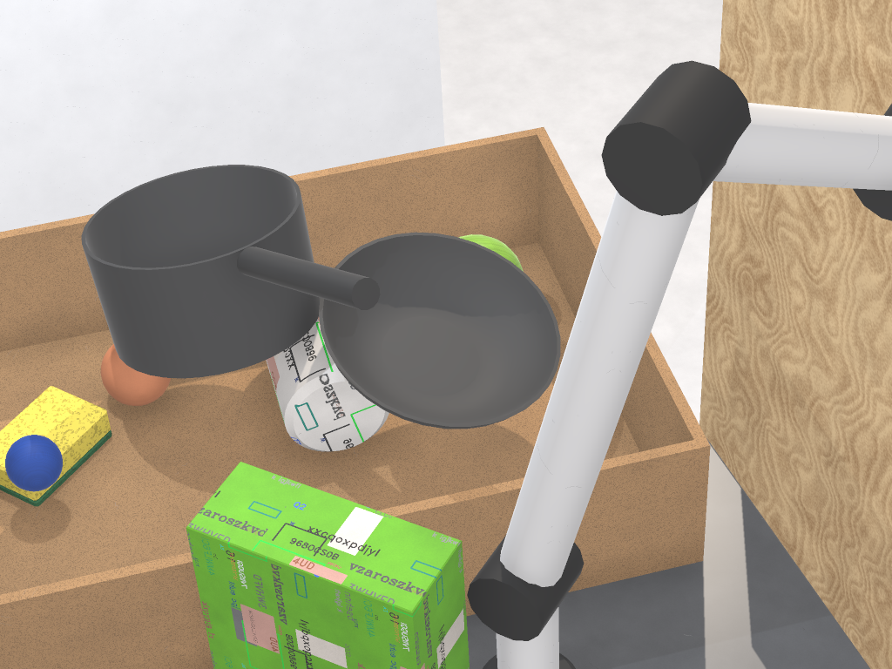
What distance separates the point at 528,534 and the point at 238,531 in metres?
0.18

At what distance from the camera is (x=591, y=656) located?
137.8 cm

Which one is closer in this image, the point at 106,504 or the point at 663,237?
the point at 663,237

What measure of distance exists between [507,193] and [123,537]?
45.1cm

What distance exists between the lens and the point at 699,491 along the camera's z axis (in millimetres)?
1388

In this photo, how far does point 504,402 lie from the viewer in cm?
149.2

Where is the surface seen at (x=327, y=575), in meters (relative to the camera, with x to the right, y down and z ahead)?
(-0.072, 0.145, 1.176)

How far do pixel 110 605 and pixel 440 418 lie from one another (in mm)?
300

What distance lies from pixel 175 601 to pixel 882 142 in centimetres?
57.7

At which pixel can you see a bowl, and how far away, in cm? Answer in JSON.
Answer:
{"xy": [443, 332], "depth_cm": 153.8}

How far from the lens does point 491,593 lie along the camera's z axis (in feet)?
4.03

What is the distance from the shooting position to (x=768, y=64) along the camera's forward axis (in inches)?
66.62

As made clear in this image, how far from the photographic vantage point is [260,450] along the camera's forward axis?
1.54 metres

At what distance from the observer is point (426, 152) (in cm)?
163.2

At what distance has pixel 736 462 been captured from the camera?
6.643 ft

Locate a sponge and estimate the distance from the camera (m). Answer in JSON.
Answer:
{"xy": [61, 426], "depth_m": 1.532}

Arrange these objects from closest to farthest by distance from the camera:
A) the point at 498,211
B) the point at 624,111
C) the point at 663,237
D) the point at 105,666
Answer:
the point at 663,237, the point at 105,666, the point at 498,211, the point at 624,111

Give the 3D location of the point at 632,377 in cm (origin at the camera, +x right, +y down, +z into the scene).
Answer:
(10.4, 2.4, 108.4)

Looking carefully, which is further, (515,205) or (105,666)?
(515,205)
